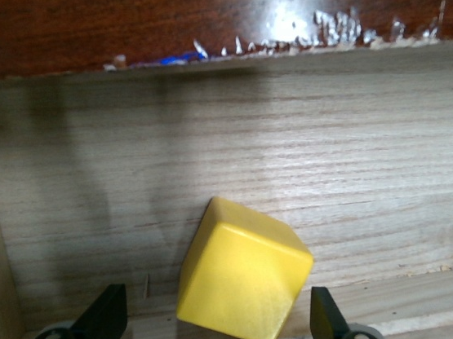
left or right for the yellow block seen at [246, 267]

right

